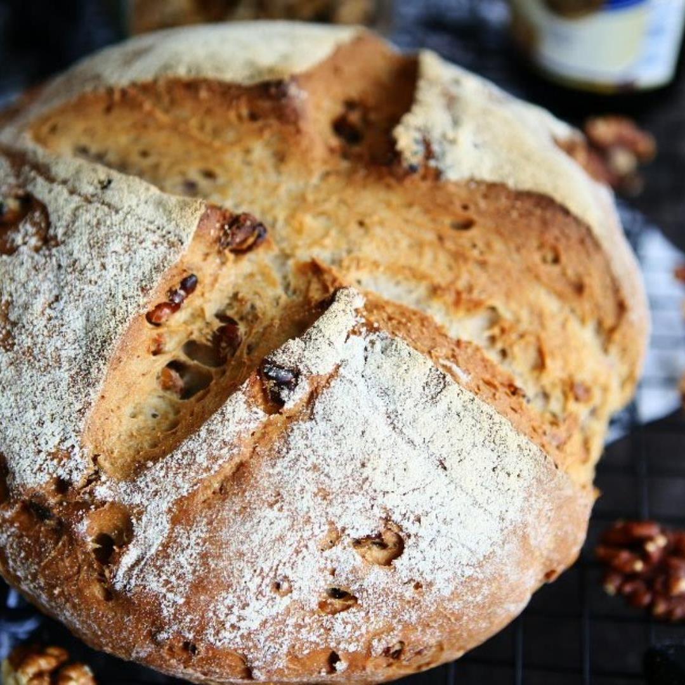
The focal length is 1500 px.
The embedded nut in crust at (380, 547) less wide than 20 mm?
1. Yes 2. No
1
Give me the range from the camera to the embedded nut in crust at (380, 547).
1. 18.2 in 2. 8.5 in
1
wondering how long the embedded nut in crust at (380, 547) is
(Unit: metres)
0.015 m
